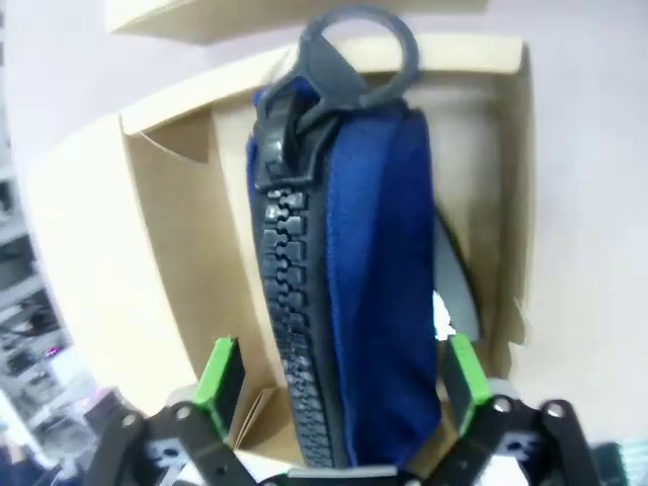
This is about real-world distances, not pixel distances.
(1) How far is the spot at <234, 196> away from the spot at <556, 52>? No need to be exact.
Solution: Roughly 23 cm.
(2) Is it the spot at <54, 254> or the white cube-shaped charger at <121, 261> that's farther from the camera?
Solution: I don't see a white cube-shaped charger.
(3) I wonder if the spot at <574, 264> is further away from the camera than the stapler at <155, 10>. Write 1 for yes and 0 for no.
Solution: I don't see the stapler anywhere in the frame.
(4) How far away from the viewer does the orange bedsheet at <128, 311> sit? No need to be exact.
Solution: I can't see the orange bedsheet here.
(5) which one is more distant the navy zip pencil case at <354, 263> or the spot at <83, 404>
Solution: The spot at <83, 404> lies farther out.
